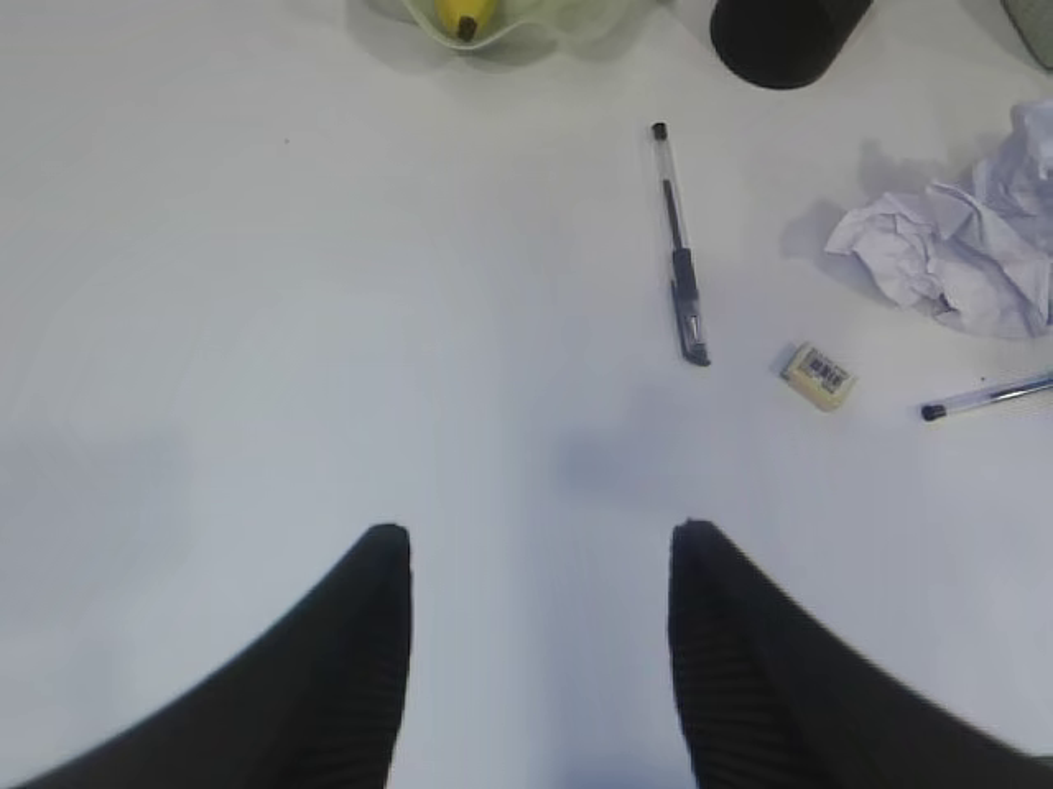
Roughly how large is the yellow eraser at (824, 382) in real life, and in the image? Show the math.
Real span ≈ 3.3 cm
Endpoints: (793, 360), (846, 399)
Span in pixels = √((846 - 793)² + (399 - 360)²) = 66 px
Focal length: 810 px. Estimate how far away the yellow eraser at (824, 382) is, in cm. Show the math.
Depth = focal length · real span / span in pixels = 810 · 3.3 / 66 = 40.5 cm
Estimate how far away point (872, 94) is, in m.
0.501
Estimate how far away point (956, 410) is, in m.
0.434
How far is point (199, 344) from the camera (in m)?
0.397
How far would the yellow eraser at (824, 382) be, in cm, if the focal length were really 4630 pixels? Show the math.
Depth = focal length · real span / span in pixels = 4630 · 3.3 / 66 = 231.5 cm
